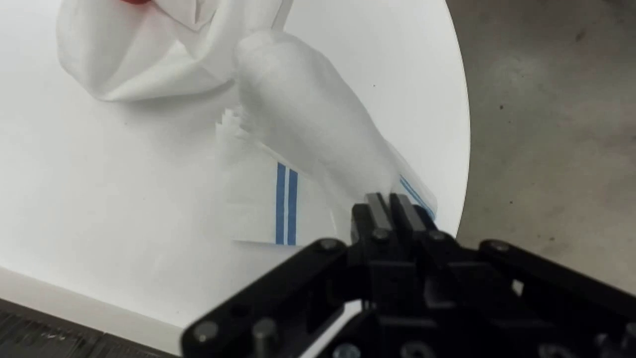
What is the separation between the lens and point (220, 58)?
362mm

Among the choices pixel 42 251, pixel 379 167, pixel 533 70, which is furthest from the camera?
pixel 533 70

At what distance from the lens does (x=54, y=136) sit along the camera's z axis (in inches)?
17.20

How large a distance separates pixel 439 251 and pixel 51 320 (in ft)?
1.615

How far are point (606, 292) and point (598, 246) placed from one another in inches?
66.12

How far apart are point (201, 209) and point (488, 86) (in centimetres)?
112.1

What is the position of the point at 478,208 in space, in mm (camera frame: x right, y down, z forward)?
(594, 108, 1350)

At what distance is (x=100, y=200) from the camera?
46.0cm

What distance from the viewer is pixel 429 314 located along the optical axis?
0.091 metres

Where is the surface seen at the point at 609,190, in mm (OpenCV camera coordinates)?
(1091, 42, 1363)

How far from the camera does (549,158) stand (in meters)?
1.316

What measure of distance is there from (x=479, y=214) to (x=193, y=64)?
1265 millimetres

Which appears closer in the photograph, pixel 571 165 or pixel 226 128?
pixel 226 128

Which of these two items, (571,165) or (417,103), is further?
(571,165)

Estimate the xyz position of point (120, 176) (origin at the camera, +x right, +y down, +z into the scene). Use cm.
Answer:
(-24.5, -0.3, 45.3)

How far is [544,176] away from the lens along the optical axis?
4.368 feet

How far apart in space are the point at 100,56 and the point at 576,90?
4.765ft

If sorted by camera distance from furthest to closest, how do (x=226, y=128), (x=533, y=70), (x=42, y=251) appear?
(x=533, y=70) → (x=42, y=251) → (x=226, y=128)

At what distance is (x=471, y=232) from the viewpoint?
1375mm

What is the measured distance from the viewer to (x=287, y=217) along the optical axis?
43.6cm

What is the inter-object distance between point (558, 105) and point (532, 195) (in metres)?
0.329

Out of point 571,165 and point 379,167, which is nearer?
point 379,167

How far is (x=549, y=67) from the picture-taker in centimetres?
123.8
